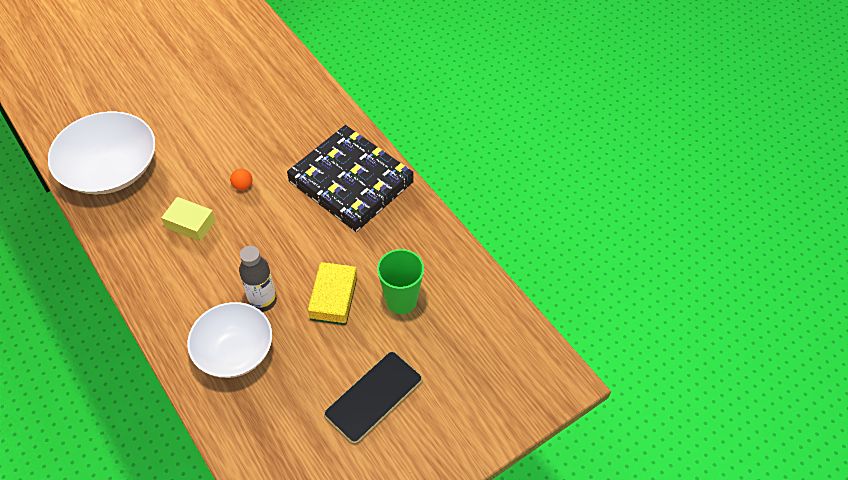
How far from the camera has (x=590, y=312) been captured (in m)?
2.384

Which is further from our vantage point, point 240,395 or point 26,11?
point 26,11

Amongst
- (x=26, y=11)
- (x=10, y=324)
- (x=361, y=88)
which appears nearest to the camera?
(x=26, y=11)

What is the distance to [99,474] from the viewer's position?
6.933 ft

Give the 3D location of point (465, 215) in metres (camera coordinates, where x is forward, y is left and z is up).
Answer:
(2.570, -0.124, 0.073)

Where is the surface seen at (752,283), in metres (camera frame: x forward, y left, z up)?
(2.441, -0.929, -0.123)

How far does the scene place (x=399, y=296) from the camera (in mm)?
1380

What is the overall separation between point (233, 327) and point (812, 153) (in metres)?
2.056

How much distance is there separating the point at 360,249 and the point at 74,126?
1.944 ft

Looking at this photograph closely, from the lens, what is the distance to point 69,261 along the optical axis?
8.090 feet

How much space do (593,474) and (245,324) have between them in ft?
3.590

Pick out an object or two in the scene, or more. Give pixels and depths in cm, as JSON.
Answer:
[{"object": "phone", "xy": [372, 397], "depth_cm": 134.8}, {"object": "block", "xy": [188, 219], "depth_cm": 151.2}]

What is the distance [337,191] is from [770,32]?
83.59 inches

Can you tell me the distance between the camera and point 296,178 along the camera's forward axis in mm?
1565

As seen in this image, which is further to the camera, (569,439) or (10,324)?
(10,324)

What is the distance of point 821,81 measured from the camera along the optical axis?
2899mm

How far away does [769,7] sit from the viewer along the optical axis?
310.9cm

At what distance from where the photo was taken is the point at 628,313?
2383 mm
